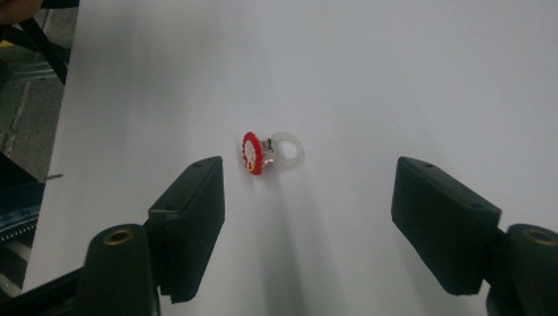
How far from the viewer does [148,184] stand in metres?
0.158

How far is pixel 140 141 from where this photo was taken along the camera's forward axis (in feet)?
0.561

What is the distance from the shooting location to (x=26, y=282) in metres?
0.137

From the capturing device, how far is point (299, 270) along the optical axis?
0.450ft

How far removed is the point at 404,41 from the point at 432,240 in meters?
0.176

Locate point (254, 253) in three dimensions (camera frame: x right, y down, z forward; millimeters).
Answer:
(-12, 47, 141)

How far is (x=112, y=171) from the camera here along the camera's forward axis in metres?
0.162

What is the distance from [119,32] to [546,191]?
0.294m

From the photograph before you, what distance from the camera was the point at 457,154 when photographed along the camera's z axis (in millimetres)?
164

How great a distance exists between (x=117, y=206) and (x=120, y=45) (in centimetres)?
12.5

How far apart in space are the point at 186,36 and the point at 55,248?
15.8 centimetres

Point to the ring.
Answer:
(266,152)

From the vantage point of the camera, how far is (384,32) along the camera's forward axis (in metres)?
0.210

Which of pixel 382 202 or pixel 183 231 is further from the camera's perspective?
pixel 382 202

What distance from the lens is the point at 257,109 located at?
0.180 m

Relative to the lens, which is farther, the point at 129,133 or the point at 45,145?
the point at 45,145

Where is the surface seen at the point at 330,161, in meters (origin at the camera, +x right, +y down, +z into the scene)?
(0.030, 0.002, 0.163)

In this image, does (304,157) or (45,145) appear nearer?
(304,157)
